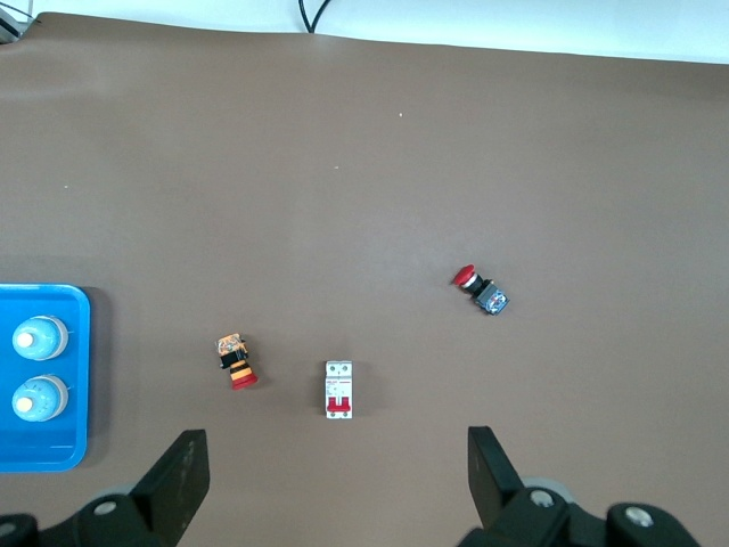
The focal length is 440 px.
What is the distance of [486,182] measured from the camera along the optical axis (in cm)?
67.4

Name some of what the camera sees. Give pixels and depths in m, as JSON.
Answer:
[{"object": "tray", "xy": [68, 457], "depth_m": 0.614}]

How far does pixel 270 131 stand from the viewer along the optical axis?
2.181 feet

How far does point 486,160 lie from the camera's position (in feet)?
2.21

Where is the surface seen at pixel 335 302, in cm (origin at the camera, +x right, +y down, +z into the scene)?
(-4.7, 4.1, 66.1)

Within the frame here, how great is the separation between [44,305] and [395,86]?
2.028ft

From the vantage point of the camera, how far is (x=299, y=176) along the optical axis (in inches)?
26.17

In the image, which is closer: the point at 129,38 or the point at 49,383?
the point at 49,383

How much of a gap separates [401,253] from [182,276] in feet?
1.08

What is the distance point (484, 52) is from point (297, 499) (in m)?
0.74

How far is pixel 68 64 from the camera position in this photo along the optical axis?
65.7cm

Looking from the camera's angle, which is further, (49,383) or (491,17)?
(491,17)

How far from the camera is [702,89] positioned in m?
0.69

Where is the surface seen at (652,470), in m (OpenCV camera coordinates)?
(0.437, 0.299, 0.669)

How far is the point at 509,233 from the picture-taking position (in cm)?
67.3

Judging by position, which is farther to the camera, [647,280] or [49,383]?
[647,280]

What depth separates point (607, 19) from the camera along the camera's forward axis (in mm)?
678

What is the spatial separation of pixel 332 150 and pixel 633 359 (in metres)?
0.56
